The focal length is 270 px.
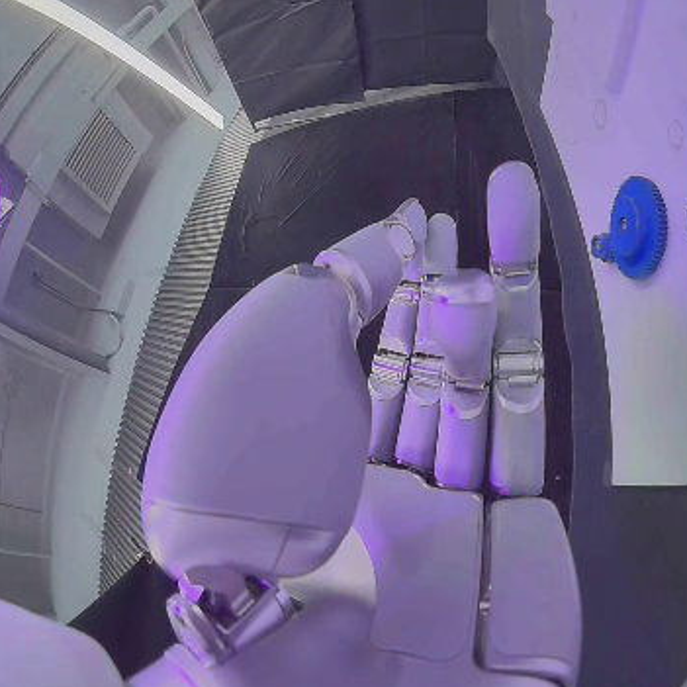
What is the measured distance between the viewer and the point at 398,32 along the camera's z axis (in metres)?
0.711

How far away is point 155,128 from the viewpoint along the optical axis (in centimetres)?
159.6

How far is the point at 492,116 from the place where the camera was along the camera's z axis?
747mm

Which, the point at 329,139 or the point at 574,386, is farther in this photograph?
the point at 329,139

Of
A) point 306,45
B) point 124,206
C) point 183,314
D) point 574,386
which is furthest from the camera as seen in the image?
point 124,206

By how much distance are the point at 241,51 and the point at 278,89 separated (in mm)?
228

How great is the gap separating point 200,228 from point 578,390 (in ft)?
4.787

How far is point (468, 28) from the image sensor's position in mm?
626

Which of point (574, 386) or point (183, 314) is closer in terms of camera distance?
point (574, 386)

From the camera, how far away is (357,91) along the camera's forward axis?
0.958 meters

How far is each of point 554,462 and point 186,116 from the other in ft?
9.489

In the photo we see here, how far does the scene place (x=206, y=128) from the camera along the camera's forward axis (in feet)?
5.006

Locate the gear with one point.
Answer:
[633,224]

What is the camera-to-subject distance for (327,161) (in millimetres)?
963

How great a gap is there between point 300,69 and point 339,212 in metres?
0.610

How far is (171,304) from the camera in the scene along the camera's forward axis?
1122 mm

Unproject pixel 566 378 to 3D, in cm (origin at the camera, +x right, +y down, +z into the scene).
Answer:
(55.9, 8.5, 53.3)

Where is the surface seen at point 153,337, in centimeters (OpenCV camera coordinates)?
(-93.3, -0.4, 111.9)
